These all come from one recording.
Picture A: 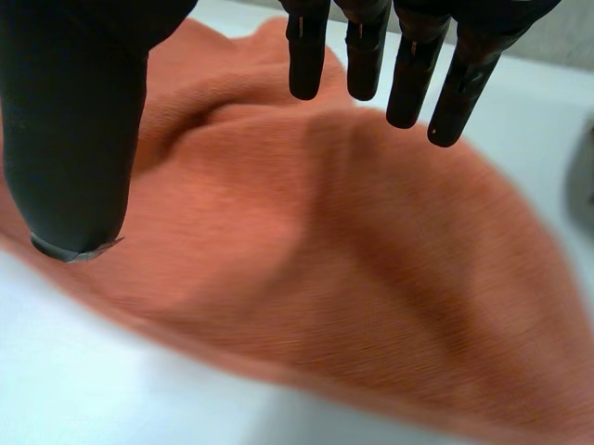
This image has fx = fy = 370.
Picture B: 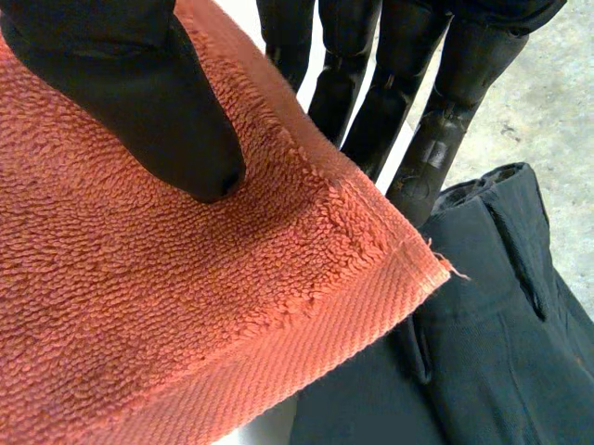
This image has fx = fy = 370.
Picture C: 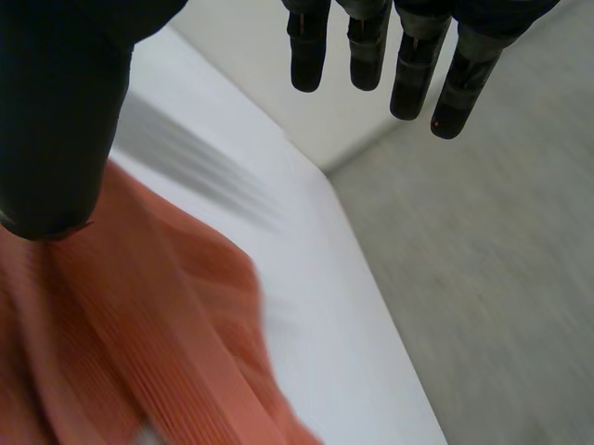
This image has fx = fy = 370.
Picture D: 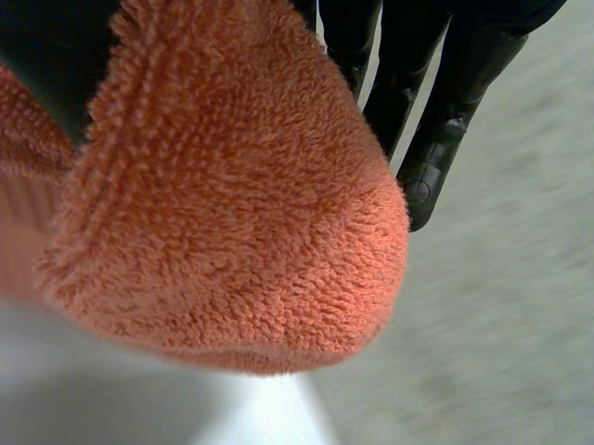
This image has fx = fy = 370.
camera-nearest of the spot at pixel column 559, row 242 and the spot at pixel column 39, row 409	The spot at pixel column 39, row 409.
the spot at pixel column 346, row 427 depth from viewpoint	479 mm.
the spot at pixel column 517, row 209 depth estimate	456 mm.
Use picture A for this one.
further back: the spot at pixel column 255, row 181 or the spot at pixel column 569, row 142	The spot at pixel column 569, row 142.
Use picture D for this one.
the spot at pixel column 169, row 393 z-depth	260 mm.
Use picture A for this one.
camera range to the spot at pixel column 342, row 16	643 mm.
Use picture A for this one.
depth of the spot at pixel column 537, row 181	277 mm.
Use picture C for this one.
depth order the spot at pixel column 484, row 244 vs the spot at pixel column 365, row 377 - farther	The spot at pixel column 484, row 244.
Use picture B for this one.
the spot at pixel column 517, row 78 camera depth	450 mm.
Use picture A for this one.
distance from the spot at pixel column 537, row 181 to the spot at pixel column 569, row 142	94 mm.
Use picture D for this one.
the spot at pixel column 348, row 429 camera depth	478 mm.
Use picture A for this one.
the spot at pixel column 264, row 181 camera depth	254 mm.
